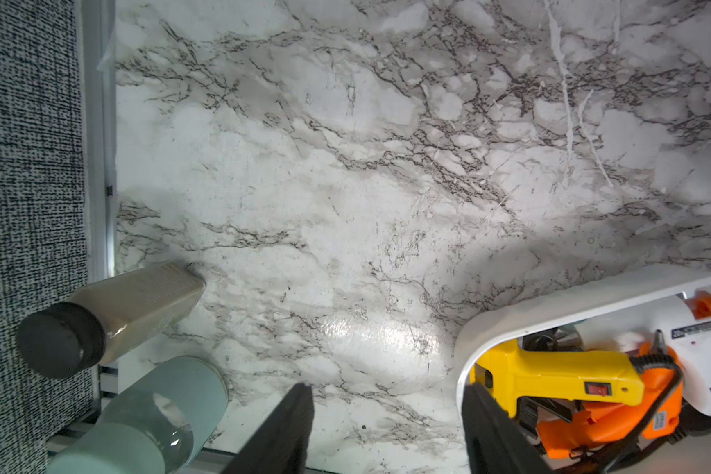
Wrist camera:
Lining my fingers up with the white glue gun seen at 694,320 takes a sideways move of 22 cm to the right.
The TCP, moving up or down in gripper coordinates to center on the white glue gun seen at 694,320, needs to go 4 cm down.
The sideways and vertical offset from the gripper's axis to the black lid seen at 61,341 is 19 cm to the left and 4 cm down.
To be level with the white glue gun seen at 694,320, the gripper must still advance 8 cm.
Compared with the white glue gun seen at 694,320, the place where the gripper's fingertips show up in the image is lower.
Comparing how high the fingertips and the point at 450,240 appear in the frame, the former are lower.
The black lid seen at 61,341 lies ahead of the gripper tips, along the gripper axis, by 6 cm.
